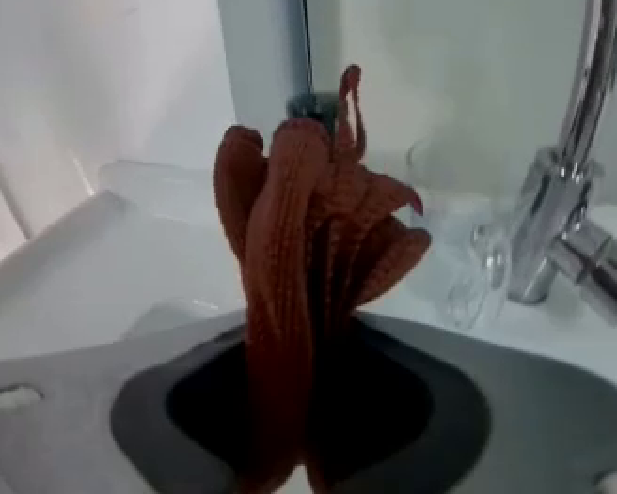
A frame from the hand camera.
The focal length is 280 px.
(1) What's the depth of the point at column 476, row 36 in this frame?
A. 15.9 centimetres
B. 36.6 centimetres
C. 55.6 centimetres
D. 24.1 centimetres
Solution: D. 24.1 centimetres
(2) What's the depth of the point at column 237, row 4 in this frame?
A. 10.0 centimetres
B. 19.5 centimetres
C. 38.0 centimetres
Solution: B. 19.5 centimetres
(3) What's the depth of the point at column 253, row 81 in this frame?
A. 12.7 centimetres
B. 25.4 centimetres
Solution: B. 25.4 centimetres
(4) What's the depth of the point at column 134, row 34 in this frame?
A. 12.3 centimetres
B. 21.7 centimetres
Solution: B. 21.7 centimetres
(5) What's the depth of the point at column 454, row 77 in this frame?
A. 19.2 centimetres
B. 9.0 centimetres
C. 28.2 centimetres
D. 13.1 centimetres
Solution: C. 28.2 centimetres
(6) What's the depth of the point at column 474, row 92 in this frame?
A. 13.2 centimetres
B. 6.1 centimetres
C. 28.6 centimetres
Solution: C. 28.6 centimetres
